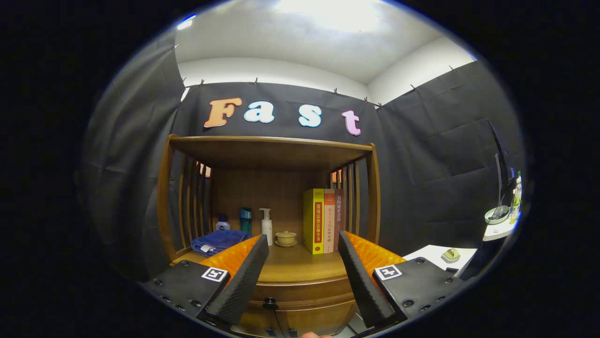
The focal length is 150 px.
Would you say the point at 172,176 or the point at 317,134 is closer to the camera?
the point at 172,176

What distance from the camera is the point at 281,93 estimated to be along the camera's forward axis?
3.520 ft

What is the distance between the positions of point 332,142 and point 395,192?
1073mm

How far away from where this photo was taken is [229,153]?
1.509ft

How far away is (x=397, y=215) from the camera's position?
1.118 meters

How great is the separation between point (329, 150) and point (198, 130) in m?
0.914

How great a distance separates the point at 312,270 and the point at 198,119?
3.901ft

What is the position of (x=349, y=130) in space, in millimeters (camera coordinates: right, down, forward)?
(367, -416, 1173)

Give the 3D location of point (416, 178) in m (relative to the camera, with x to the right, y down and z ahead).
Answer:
(0.934, 0.029, 1.031)

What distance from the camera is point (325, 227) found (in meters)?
0.543

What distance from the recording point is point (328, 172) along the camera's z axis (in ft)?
2.531

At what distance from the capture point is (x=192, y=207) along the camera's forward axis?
18.50 inches

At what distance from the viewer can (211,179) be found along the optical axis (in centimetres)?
64.4

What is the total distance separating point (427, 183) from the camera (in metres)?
0.931

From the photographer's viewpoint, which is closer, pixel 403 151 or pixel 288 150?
pixel 288 150

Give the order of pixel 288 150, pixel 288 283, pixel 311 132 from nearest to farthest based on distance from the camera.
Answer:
pixel 288 283
pixel 288 150
pixel 311 132

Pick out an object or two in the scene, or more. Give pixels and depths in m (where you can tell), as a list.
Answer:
- folded blue towel [218, 240]: 0.431 m
- lidded tea bowl [286, 238]: 0.589 m
- teal cup [245, 220]: 0.616 m
- white pump bottle [266, 225]: 0.622 m
- small blue bottle [223, 222]: 0.583 m
- white side table [438, 256]

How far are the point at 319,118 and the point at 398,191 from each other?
3.205 ft
